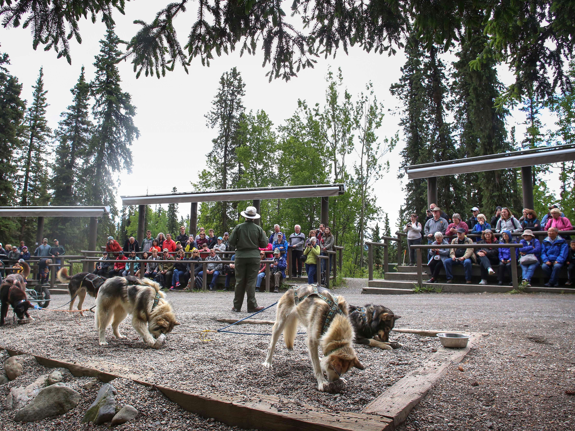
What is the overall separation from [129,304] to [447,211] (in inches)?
961

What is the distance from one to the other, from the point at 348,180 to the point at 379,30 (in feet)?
76.5

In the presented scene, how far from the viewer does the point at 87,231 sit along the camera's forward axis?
32.5 meters

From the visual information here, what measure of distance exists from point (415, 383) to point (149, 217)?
64006 millimetres

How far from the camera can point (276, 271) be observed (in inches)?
513

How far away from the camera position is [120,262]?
1387cm

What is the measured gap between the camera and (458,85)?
2452 cm

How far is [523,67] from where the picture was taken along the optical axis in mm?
6060

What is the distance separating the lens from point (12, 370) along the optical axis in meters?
3.90

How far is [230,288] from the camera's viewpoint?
548 inches

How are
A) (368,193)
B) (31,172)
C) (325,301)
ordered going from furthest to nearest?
(31,172), (368,193), (325,301)

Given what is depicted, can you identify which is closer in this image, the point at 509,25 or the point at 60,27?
the point at 60,27

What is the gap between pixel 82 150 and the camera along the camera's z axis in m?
30.4

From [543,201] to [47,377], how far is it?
36.4m

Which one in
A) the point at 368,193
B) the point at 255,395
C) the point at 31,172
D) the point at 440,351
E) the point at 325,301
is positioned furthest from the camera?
the point at 31,172

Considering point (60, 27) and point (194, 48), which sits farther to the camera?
point (194, 48)

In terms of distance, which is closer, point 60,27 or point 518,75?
point 60,27

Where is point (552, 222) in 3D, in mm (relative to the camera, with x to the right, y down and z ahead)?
(7086, 205, 10401)

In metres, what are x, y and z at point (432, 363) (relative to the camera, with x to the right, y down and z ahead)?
(1.42, 1.46, 3.75)

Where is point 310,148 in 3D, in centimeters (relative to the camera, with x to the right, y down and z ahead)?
(161, -485, 2738)

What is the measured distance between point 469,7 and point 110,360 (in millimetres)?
5124

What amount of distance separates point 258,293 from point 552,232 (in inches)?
325

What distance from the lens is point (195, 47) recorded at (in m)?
4.52
